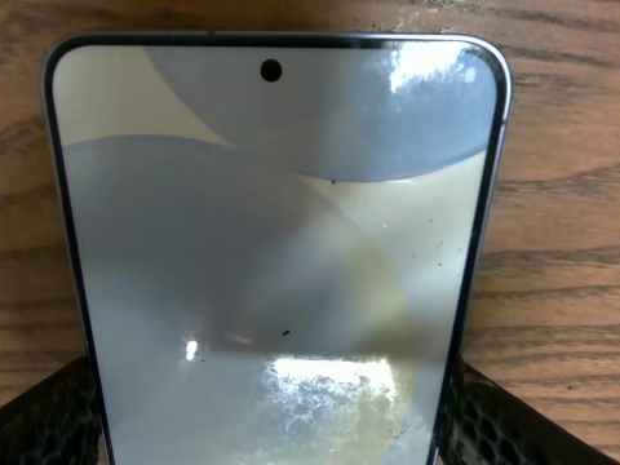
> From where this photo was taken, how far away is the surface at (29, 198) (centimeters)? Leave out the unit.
7.9
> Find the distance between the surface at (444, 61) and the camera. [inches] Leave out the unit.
2.5
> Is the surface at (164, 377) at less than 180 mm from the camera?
Yes
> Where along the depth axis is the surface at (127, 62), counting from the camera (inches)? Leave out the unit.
2.5
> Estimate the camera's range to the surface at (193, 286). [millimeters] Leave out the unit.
75
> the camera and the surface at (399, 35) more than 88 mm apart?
No
